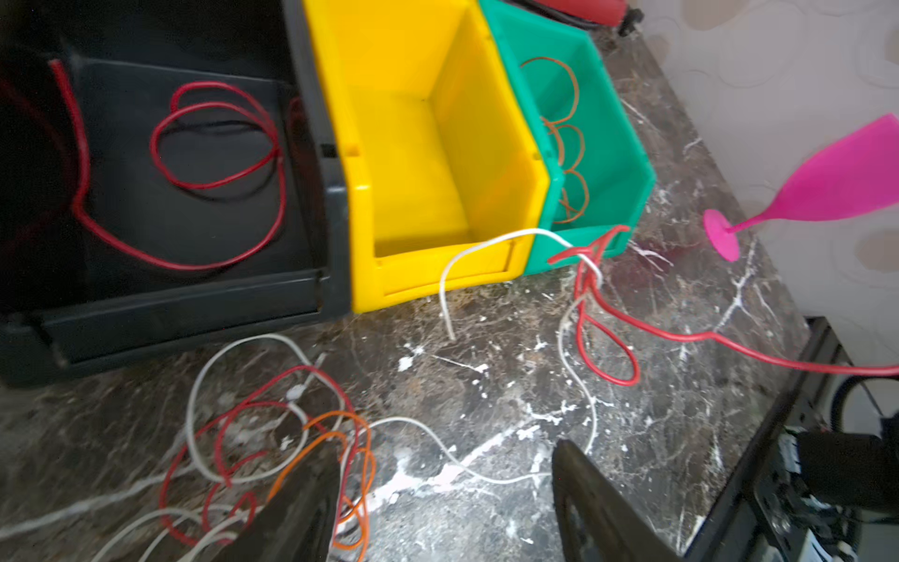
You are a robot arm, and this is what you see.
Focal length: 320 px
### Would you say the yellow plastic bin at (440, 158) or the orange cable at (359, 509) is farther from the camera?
The yellow plastic bin

